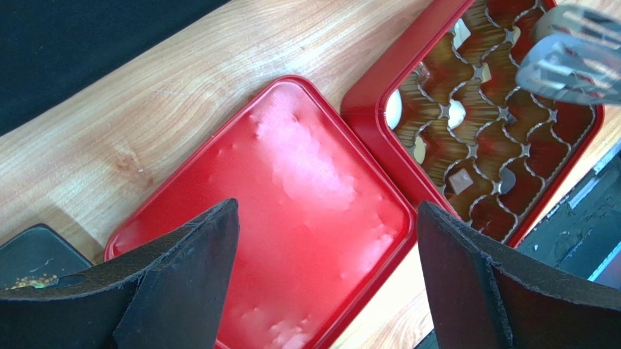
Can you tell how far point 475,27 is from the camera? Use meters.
0.310 meters
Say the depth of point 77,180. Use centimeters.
24.5 centimeters
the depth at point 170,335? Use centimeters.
8.8 centimeters
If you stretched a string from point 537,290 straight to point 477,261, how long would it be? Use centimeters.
2.2 centimeters
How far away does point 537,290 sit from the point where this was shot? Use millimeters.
65 millimeters
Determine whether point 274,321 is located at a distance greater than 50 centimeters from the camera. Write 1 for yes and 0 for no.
0
